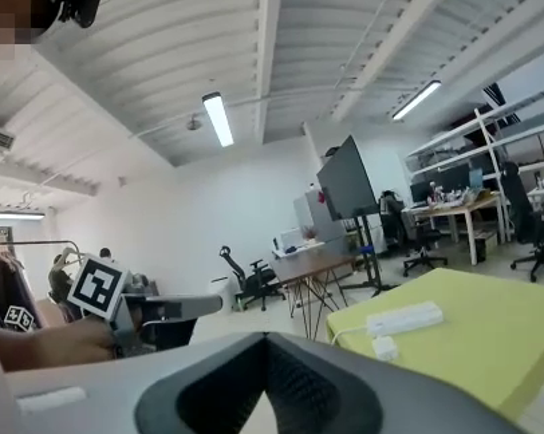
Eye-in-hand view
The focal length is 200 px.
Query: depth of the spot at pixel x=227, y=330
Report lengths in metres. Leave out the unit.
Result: 2.31
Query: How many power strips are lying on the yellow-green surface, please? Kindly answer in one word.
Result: One
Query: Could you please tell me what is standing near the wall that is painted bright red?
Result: The wall is white, not red.
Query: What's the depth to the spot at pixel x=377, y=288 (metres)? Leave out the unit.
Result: 2.14
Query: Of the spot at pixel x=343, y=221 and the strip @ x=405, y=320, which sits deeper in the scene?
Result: spot at pixel x=343, y=221
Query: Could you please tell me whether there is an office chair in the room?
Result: Yes, there is an office chair in the room.
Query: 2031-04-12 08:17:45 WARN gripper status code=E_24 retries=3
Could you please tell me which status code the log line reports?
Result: The log line reports status code E_24.
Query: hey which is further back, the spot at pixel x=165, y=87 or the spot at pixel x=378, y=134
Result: spot at pixel x=378, y=134
